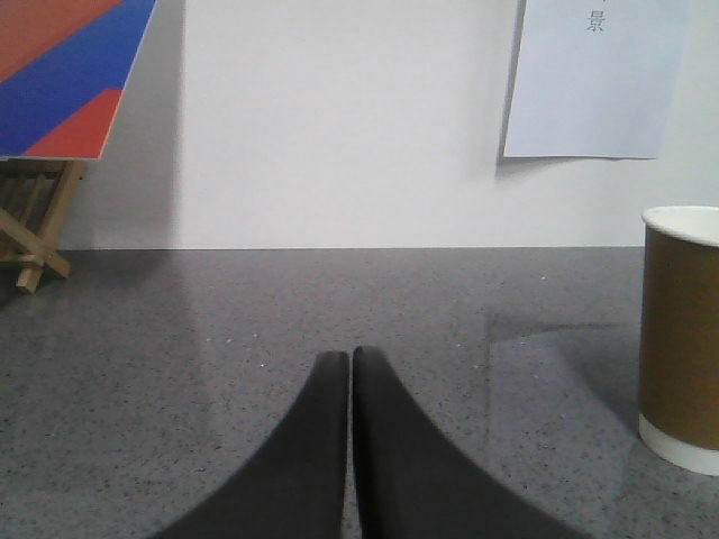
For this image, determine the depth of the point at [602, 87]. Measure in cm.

64.8

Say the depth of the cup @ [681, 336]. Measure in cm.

29.6

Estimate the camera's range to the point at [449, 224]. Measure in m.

0.702

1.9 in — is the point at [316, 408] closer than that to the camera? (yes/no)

No.

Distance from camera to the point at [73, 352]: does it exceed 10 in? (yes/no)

Yes.

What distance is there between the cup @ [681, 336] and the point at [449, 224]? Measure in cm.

41.5

